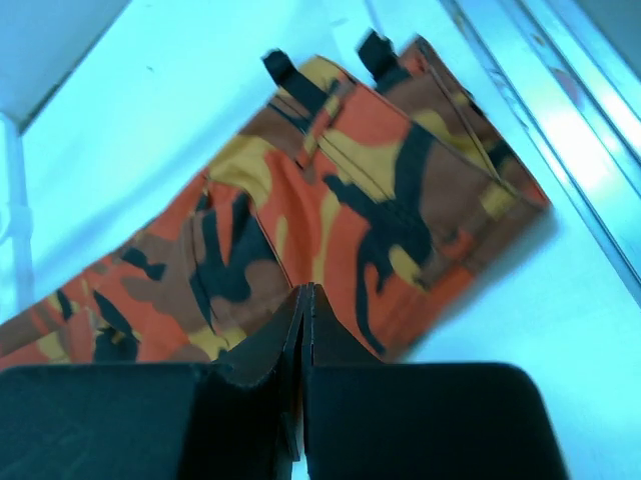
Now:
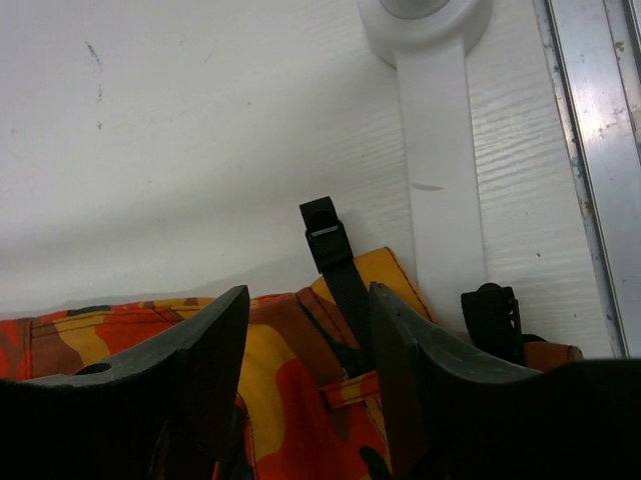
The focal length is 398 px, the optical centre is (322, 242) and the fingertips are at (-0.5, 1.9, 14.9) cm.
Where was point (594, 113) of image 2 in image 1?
out of view
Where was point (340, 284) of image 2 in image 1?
[291, 84]
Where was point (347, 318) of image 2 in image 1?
[300, 101]
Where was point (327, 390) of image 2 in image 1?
[298, 158]
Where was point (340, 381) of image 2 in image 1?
[303, 144]
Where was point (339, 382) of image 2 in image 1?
[303, 145]
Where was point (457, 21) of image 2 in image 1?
out of view
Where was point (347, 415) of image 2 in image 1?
[312, 164]
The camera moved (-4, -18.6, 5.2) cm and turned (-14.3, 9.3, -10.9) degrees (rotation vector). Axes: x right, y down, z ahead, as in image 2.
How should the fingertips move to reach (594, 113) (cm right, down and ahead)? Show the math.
In image 1: out of view, so can't triangulate
Estimated depth ≈ 17.7 cm
Right of the camera ≈ 12.3 cm
Down from the camera ≈ -5.9 cm
From the fingertips = (right, down, depth) - fingertips = (12.3, -5.9, 17.7) - (-0.5, 1.9, 14.9) = (12.8, -7.8, 2.8) cm
If I closed now, would that point be between the fingertips? no
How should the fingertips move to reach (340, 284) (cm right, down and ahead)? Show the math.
In image 1: (291, 84)
Lens distortion: small
Corrected for the turn = (291, 84) rotated by (14.3, -9.3, 10.9) degrees = (262, -62)
Parallax in y = -62 - 284 = -346 px
Pixels from centre = -62 - 242 = -304 px
Depth = (focal length × move down - pixels from centre × move ahead) / parallax = (398 × (-18.6) - (-304) × 5.2) / (-346) = (-7402.8 - (-1580.8)) / (-346) = -5822 / (-346) = 16.8 cm
Right of the camera = (x - centre x) × depth / focal length = (340 - 322) × 16.8 / 398 = 0.8 cm
Down from the camera = (y - centre y) × depth / focal length = (284 - 242) × 16.8 / 398 = 1.8 cm
From the fingertips = (right, down, depth) - fingertips = (0.8, 1.8, 16.8) - (-0.5, 1.9, 14.9) = (1.3, -0.1, 1.9) cm
If I closed now, would that point be between the fingertips? maybe
